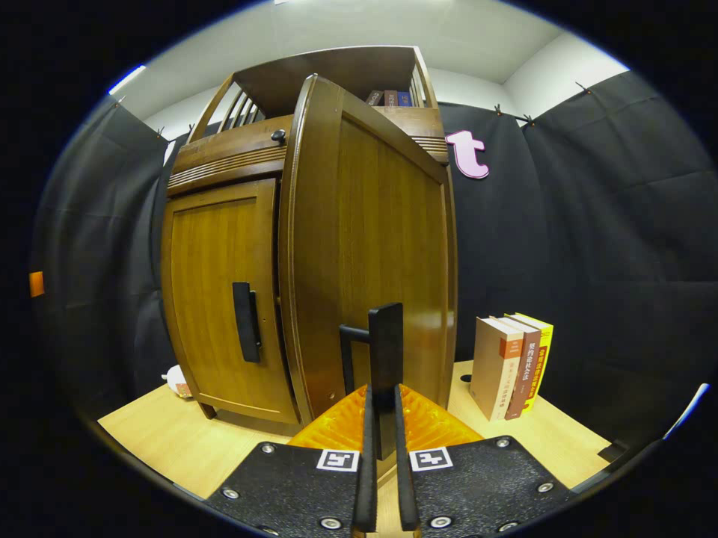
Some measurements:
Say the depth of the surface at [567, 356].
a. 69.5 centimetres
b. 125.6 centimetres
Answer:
a
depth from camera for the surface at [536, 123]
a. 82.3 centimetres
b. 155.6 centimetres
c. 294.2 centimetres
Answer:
a
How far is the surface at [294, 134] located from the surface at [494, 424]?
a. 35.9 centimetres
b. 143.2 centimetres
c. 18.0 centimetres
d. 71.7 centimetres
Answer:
d
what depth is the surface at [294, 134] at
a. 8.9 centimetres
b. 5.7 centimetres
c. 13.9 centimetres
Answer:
c
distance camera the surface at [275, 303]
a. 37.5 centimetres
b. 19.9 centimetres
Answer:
a
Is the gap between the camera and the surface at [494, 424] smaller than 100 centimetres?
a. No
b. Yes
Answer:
b
